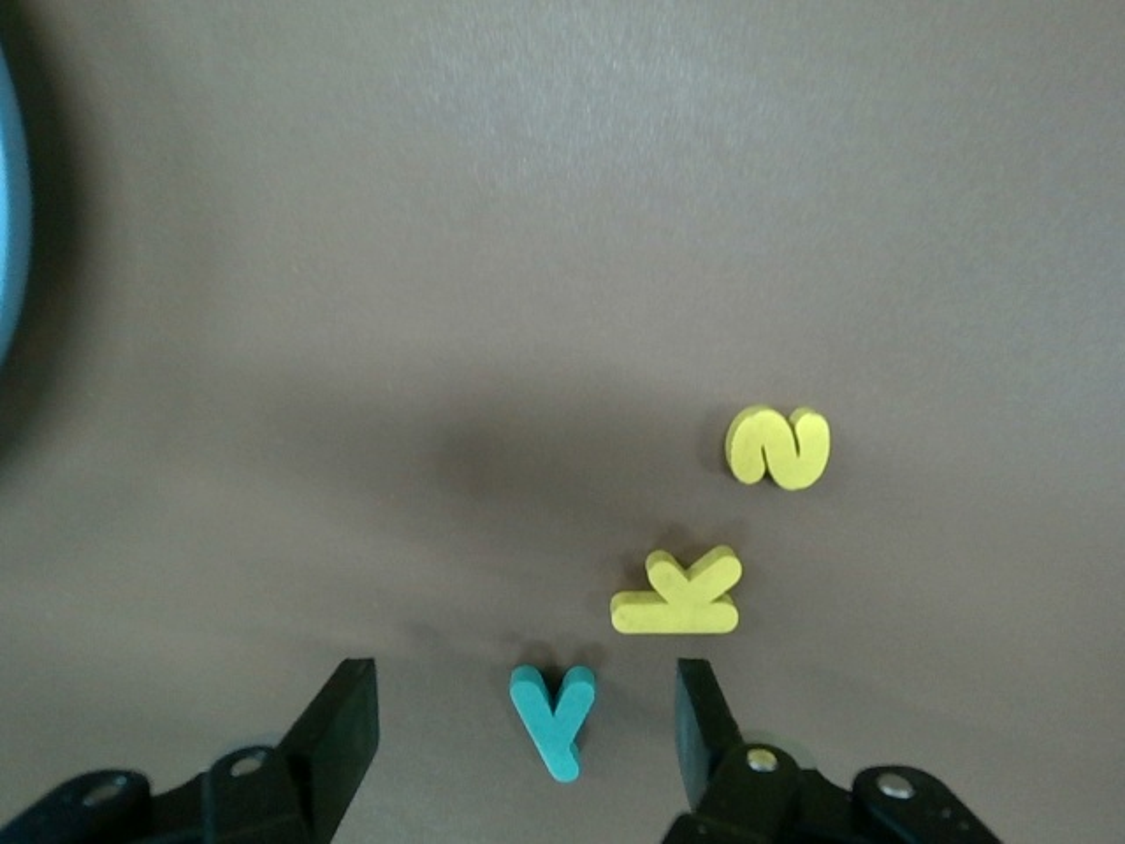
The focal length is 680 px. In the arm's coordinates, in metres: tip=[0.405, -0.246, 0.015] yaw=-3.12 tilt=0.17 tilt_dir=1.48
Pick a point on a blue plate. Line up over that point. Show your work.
Blue plate: pixel (13, 262)
Where the gripper would land: (531, 633)
Offset right in the image ≈ -0.104 m
Offset up in the image ≈ 0.102 m
Image right, in the arm's axes = (cos(yaw), sin(yaw)) = (cos(-3.12), sin(-3.12)) = (-1.000, -0.022)
Image up, in the arm's axes = (-sin(yaw), cos(yaw)) = (0.022, -1.000)
Move = offset right * image right + offset up * image up = -0.104 * (-1.000, -0.022) + 0.102 * (0.022, -1.000) = (0.106, -0.100) m
Target = tip + move = (0.405, -0.246) + (0.106, -0.100) = (0.511, -0.346) m
Distance to move = sqrt(0.106^2 + (-0.100)^2) = 0.146 m
Lined up before moving (within 0.02 m)? 0.146 >= 0.02, so no
